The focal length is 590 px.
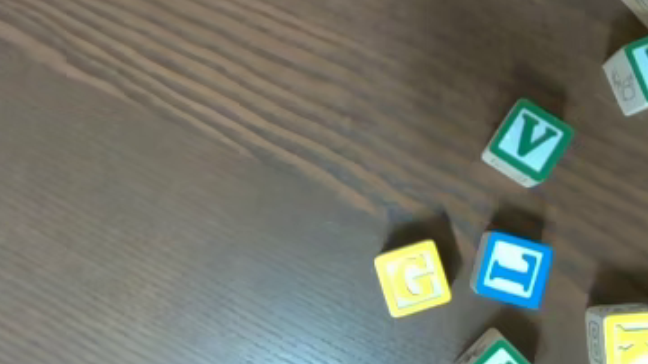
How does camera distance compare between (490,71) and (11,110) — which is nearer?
(490,71)

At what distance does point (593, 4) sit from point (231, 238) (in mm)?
227

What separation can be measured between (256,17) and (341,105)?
0.069 m

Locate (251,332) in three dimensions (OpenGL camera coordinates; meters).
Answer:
(-0.038, -0.080, -0.312)

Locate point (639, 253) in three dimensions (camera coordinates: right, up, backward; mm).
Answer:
(160, -36, -285)

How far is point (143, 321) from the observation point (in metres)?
0.321

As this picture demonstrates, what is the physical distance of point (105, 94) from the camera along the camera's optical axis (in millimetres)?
336

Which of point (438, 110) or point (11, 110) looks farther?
point (11, 110)

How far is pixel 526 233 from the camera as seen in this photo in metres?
0.295

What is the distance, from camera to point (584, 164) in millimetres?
293

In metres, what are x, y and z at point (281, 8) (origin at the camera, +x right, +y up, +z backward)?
(-0.023, 0.095, -0.325)

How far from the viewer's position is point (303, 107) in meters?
0.318

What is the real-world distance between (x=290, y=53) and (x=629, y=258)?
0.679ft

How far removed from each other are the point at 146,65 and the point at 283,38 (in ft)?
0.257

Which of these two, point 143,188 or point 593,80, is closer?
point 593,80

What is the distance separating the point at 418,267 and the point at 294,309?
7.6cm

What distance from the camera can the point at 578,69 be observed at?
0.976ft

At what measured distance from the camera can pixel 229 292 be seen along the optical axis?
31.6 cm

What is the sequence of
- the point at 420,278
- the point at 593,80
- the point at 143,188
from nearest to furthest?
the point at 420,278 → the point at 593,80 → the point at 143,188

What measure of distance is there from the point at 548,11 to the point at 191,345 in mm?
259

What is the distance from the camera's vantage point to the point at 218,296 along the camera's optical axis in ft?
1.038

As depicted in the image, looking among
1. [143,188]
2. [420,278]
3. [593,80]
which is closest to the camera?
[420,278]

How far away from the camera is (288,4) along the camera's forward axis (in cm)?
32.4
